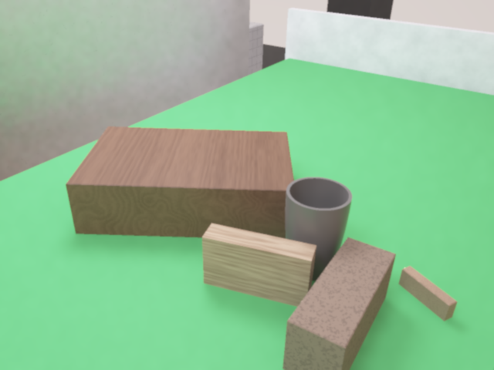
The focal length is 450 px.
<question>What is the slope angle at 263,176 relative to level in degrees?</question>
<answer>about 0 deg</answer>
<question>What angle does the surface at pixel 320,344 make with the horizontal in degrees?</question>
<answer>about 90 deg</answer>
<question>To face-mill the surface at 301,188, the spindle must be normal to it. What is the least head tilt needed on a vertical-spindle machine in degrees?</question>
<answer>about 89 deg</answer>
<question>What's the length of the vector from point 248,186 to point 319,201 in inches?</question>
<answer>about 2.9 inches</answer>
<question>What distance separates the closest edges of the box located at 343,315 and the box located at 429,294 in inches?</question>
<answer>about 1.0 inches</answer>
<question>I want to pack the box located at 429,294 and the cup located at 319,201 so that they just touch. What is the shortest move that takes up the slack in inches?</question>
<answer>about 2.3 inches</answer>
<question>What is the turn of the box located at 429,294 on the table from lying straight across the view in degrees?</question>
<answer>about 60 deg</answer>
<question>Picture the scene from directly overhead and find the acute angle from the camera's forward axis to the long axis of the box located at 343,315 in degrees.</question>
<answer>about 31 deg</answer>
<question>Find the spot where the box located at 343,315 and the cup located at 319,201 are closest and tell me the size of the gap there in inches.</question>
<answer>about 0.2 inches</answer>
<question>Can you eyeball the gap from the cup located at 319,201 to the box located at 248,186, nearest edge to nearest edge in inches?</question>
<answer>about 0.6 inches</answer>
